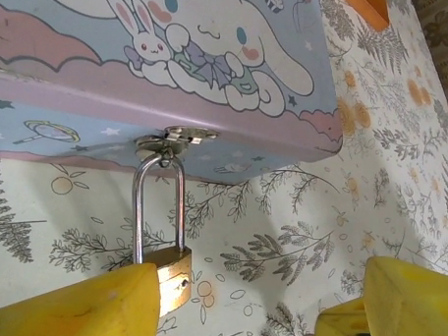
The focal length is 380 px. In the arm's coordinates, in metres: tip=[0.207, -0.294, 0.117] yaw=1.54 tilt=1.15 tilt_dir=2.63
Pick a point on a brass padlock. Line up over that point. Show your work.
Brass padlock: pixel (174, 260)
Spot straight below the gripper: (88, 305)
Error right in the image ≈ 0.024 m
Error up in the image ≈ 0.018 m
Image right, in the arm's axes = (cos(yaw), sin(yaw)) = (cos(1.54), sin(1.54)) = (0.031, 1.000)
Image up, in the arm's axes = (-sin(yaw), cos(yaw)) = (-1.000, 0.031)
Move = error right × image right + error up × image up = 0.024 × (0.031, 1.000) + 0.018 × (-1.000, 0.031) = (-0.017, 0.025) m
Goal = tip + move = (0.207, -0.294) + (-0.017, 0.025) = (0.190, -0.269) m
Distance to move = √((-0.017)² + 0.025²) = 0.030 m
Lined up before moving (within 0.02 m)? 0.030 ≥ 0.02, so no
